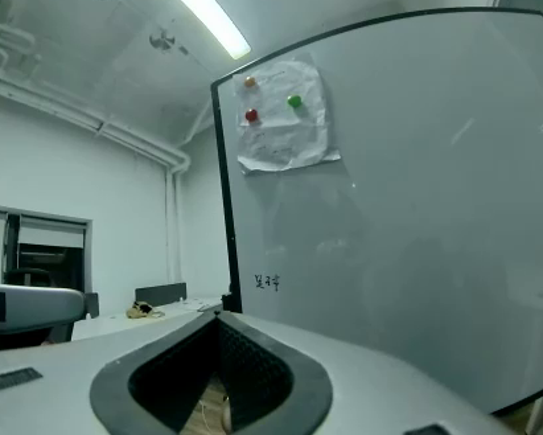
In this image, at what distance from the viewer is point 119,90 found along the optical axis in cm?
182.5

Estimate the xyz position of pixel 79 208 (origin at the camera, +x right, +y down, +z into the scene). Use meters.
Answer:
(-1.949, -0.106, 1.464)

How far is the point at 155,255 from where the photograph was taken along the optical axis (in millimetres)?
2245

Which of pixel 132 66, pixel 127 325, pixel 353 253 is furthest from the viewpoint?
pixel 132 66

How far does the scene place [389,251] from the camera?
12.71 inches

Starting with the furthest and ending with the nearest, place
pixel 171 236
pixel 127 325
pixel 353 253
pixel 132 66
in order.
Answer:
1. pixel 171 236
2. pixel 132 66
3. pixel 127 325
4. pixel 353 253

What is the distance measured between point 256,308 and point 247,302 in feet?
0.074

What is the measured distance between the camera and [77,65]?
1.231 m

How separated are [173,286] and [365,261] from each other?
2.503 meters

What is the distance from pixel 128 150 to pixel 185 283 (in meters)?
2.004

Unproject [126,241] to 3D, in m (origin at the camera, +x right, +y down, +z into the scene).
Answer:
(-1.666, 0.284, 1.910)

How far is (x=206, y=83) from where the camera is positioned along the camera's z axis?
2290 millimetres

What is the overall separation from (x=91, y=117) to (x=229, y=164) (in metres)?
2.202

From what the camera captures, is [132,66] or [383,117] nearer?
[383,117]

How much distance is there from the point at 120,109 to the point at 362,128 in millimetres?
3028

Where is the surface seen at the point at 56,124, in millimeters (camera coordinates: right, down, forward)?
(-2235, -1058, 1246)

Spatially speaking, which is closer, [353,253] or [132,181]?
[353,253]

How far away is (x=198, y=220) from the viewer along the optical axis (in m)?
2.653

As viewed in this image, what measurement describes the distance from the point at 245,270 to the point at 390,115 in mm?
406

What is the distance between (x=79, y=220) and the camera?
1.467 meters

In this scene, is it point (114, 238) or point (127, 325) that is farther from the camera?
point (114, 238)

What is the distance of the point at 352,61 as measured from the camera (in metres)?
0.379

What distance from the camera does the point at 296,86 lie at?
41.1cm
